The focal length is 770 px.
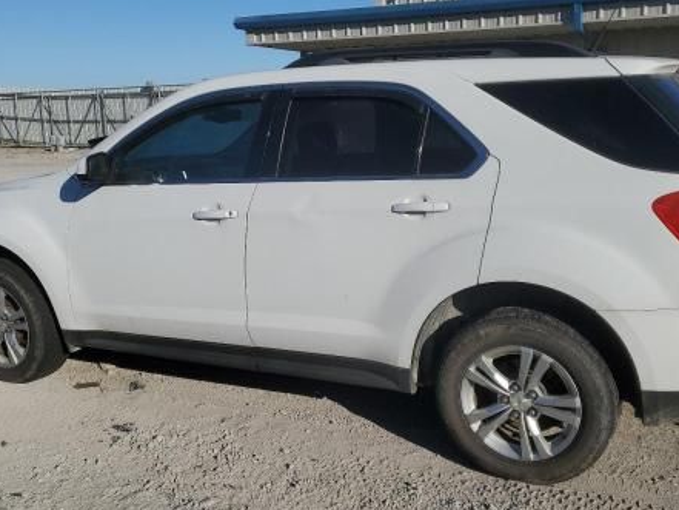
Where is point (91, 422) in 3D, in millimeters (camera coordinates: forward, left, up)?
(4192, 1332, -903)

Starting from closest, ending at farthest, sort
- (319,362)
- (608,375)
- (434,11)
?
1. (608,375)
2. (319,362)
3. (434,11)

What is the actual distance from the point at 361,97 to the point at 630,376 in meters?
1.76

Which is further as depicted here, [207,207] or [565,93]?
[207,207]

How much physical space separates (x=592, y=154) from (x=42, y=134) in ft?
103

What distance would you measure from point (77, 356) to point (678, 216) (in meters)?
3.90

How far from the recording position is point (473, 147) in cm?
337

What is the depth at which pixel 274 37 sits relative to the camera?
14928mm

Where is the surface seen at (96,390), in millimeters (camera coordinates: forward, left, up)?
(4658, 1452, -810)

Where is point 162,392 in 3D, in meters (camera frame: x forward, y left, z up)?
(4.61, 1.05, -0.81)

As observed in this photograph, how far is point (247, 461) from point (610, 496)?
1.66 m

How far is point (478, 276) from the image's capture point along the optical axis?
328 cm

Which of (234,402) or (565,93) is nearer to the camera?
(565,93)

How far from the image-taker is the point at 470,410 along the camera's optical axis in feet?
11.2

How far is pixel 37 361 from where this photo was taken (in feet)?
15.3

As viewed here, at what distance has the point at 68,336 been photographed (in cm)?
453

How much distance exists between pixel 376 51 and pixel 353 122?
1.49 ft

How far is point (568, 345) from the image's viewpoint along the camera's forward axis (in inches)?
125

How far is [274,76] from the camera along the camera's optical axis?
394 cm

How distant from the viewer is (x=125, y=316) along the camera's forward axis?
4.27 m

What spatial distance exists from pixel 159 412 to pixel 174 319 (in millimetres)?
583

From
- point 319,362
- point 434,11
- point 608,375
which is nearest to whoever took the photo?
point 608,375
